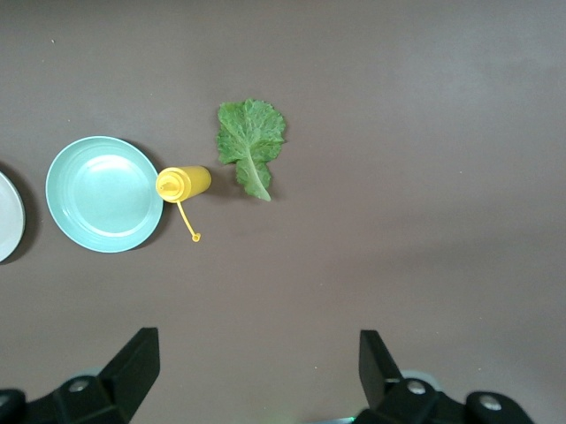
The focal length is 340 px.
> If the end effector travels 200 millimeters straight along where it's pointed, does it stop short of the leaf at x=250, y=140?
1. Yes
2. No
1
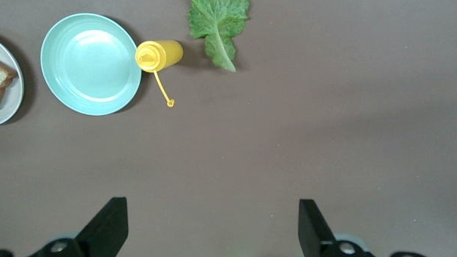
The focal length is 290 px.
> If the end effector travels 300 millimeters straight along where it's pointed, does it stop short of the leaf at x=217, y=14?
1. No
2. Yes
2
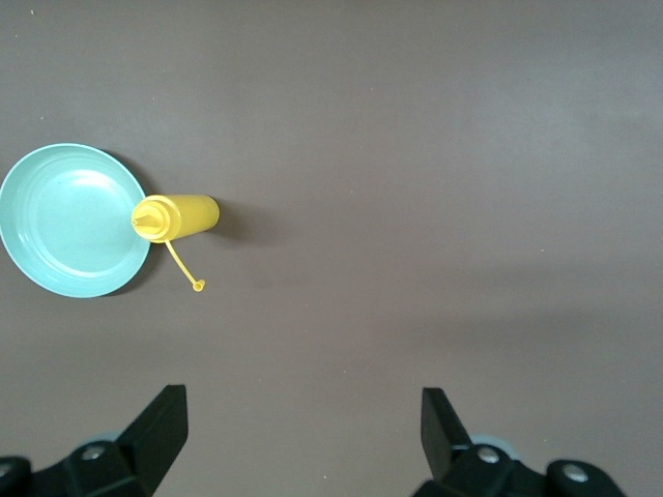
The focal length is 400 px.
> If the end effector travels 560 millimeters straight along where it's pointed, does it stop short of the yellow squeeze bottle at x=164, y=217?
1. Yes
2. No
2
